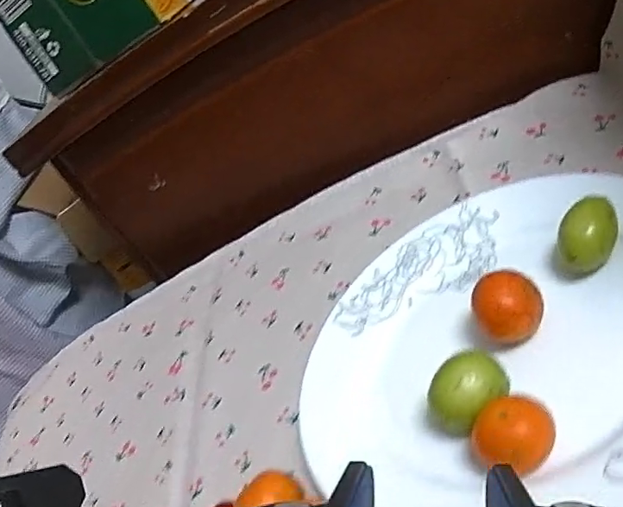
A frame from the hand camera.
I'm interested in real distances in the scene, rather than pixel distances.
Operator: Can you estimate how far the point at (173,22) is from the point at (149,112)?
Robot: 3.2 in.
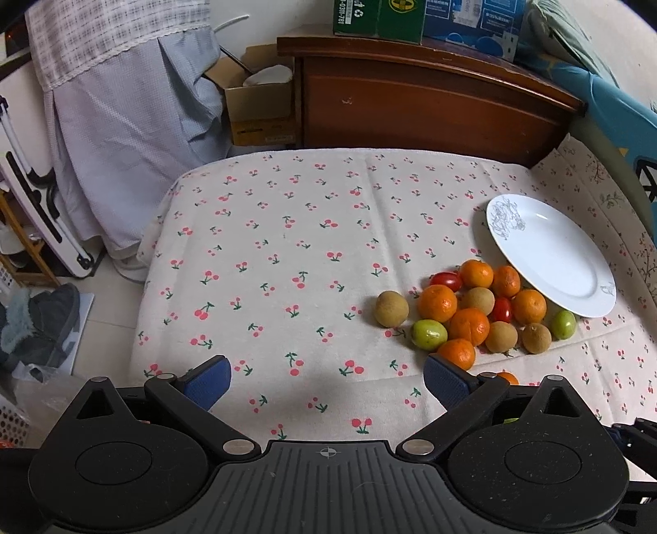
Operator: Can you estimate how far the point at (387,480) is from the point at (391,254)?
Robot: 10.0 in.
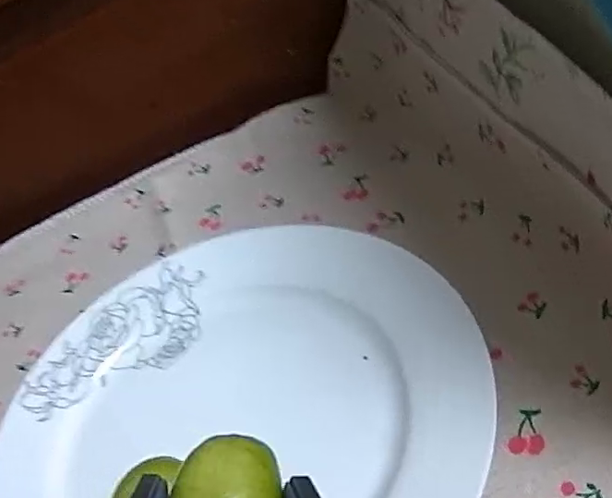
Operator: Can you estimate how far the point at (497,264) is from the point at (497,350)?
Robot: 1.7 in.
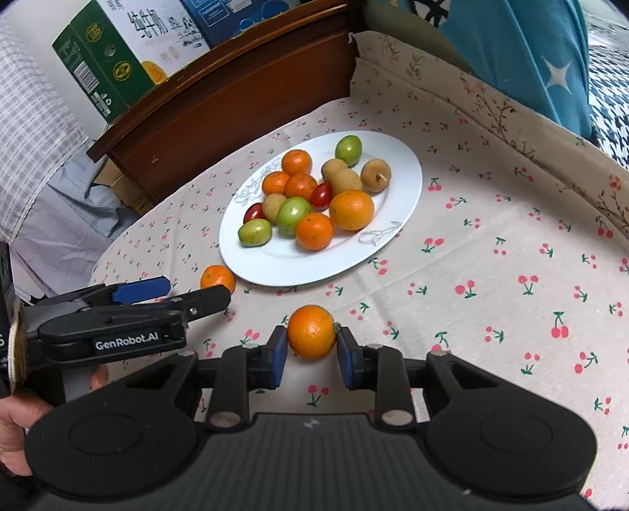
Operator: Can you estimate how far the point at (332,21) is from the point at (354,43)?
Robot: 1.8 in.
